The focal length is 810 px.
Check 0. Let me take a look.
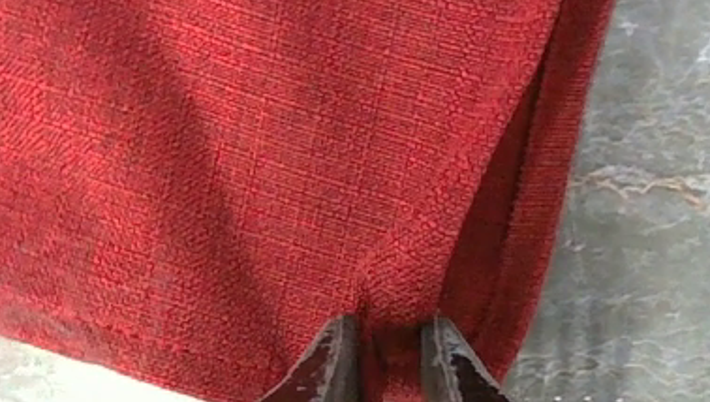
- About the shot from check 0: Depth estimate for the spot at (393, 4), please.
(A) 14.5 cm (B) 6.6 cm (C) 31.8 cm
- (A)
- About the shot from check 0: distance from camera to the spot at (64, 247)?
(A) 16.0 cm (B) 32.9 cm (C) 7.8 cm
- (A)
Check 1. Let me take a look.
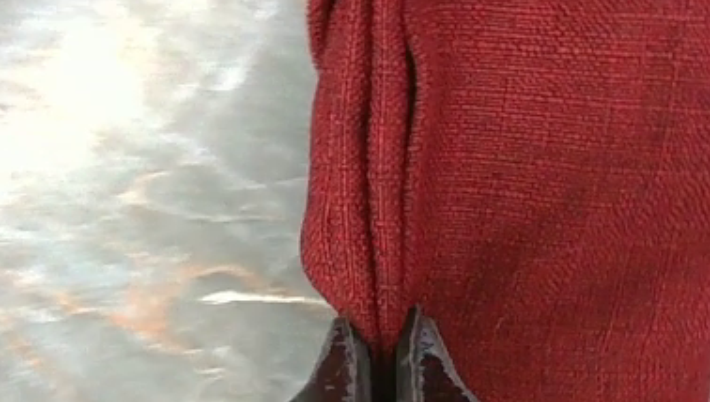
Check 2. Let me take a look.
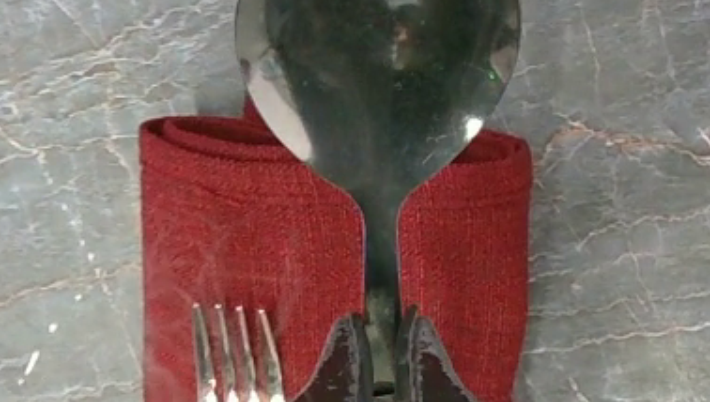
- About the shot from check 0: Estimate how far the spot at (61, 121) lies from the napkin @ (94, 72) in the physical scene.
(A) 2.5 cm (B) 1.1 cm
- (B)
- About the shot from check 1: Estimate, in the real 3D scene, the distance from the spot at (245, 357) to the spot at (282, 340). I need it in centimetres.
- 0.8 cm
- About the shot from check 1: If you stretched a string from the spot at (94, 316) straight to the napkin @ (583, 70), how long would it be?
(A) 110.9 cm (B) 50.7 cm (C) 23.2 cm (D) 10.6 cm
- (D)
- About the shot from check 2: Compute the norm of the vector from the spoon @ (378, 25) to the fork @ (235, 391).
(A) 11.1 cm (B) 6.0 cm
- (A)
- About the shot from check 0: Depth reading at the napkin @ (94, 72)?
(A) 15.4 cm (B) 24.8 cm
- (A)
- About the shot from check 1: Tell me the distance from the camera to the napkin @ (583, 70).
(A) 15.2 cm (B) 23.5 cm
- (A)
